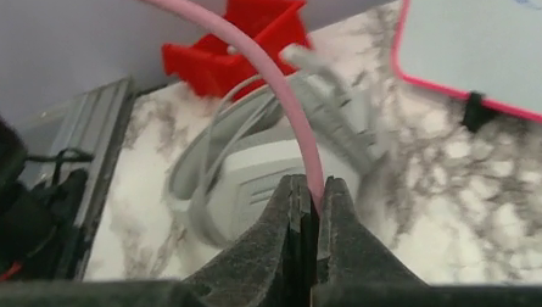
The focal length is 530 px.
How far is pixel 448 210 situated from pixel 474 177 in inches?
1.47

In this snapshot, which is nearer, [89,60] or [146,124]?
[146,124]

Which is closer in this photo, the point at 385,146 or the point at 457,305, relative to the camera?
the point at 457,305

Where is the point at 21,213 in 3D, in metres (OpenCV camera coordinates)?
(-0.232, 0.056, 0.532)

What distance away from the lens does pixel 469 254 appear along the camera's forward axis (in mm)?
361

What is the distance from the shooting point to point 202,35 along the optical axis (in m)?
0.747

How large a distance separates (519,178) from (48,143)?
0.602 meters

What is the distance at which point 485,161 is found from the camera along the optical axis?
0.411m

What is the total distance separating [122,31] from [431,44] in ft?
1.480

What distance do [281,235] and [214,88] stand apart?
537 millimetres

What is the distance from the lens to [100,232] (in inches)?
21.95

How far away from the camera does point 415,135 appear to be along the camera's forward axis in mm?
466

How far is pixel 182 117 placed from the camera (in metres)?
0.659

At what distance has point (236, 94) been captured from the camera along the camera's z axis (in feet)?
1.909

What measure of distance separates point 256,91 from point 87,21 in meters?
0.333

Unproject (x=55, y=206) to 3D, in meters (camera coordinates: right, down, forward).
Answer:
(-0.231, 0.056, 0.609)

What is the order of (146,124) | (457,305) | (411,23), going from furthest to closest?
1. (146,124)
2. (411,23)
3. (457,305)

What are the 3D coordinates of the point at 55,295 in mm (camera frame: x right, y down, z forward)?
(-14, 9, 36)

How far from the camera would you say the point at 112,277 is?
0.503 metres

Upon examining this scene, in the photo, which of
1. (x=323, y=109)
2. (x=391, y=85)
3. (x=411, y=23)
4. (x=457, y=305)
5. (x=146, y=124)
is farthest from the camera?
(x=146, y=124)

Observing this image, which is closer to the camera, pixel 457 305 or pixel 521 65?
pixel 457 305

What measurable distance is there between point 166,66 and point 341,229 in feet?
1.970

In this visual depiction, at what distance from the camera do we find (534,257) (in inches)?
13.31
